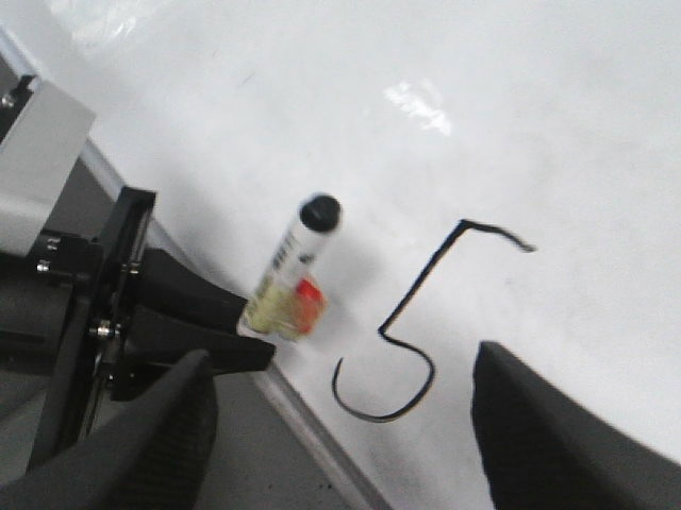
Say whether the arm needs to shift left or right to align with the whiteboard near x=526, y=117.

right

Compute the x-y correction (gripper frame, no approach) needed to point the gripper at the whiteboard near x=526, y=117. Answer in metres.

right 0.078; up 0.043

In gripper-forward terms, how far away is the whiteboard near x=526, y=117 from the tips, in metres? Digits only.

0.127

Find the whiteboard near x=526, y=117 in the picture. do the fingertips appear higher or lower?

lower

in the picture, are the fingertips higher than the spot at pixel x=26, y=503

yes

